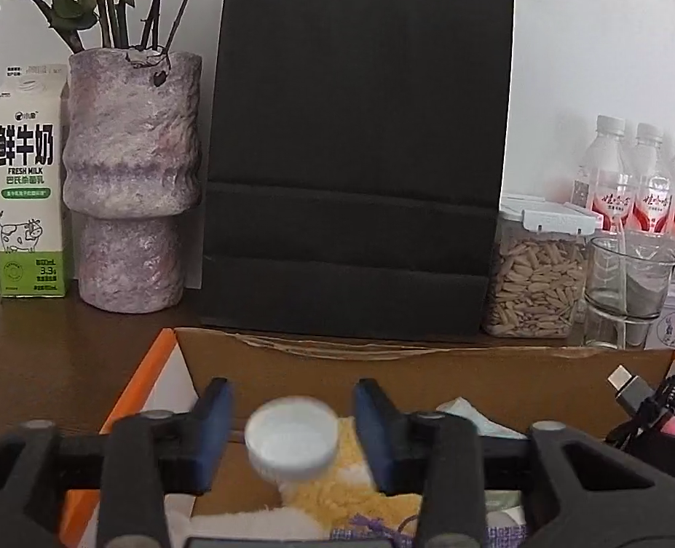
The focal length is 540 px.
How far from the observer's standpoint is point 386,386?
30.6 centimetres

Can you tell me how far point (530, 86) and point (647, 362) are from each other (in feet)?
1.16

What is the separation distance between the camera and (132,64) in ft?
1.34

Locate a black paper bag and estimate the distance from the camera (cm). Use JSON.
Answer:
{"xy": [357, 148], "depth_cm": 45.4}

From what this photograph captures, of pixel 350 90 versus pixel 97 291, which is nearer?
pixel 350 90

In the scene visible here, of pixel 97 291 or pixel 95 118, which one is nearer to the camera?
pixel 95 118

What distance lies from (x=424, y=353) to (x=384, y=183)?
0.20 metres

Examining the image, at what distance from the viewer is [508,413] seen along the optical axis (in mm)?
319

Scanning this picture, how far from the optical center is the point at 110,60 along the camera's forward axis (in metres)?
0.41

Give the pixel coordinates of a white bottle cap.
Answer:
[291,446]

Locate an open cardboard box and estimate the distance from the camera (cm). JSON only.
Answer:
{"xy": [370, 351], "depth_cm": 30.2}

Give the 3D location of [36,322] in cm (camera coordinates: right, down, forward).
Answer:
(-27.5, 4.6, 44.4)

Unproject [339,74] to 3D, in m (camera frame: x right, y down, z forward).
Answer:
(0.004, -0.168, 0.440)

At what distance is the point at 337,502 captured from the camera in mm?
194

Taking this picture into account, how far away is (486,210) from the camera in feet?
1.53

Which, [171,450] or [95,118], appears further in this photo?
[95,118]

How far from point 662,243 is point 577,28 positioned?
0.27m

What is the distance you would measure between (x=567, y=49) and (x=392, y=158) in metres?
0.28

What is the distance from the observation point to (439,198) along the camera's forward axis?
18.28 inches

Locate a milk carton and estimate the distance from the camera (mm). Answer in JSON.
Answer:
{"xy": [29, 184], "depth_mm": 461}

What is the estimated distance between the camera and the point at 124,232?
0.47 meters

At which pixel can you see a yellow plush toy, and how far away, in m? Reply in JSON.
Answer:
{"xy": [335, 489], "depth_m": 0.201}
